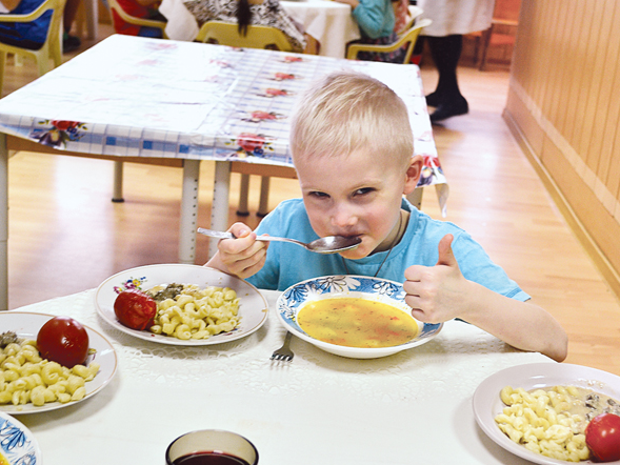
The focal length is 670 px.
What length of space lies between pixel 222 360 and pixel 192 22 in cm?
289

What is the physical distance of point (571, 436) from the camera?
0.71 meters

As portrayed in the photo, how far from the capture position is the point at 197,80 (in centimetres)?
206

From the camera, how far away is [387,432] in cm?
73

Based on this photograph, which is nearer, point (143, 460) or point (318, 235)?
point (143, 460)

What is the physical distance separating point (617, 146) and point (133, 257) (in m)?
2.06

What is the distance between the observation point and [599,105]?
3116 mm

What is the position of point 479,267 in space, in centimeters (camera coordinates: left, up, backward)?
(-29, -6, -114)

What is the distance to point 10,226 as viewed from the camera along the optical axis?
280cm

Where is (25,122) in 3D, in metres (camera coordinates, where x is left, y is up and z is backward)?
(0.66, 0.26, -1.56)

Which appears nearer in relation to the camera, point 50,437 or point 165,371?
point 50,437

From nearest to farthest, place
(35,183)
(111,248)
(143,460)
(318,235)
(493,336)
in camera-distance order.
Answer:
(143,460) → (493,336) → (318,235) → (111,248) → (35,183)

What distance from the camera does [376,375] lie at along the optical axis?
0.84 meters

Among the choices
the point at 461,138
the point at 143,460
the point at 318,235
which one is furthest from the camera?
the point at 461,138

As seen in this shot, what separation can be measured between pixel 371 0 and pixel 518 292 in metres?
2.86

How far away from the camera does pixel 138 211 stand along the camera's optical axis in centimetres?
310

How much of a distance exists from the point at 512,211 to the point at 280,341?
2809 mm

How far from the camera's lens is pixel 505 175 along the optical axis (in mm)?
4036

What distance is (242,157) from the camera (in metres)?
1.60

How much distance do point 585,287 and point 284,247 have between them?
75.8 inches

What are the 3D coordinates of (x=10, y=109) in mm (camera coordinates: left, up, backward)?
(709, 290, -1578)

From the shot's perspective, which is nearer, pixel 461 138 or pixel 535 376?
pixel 535 376

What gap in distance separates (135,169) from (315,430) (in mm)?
3095
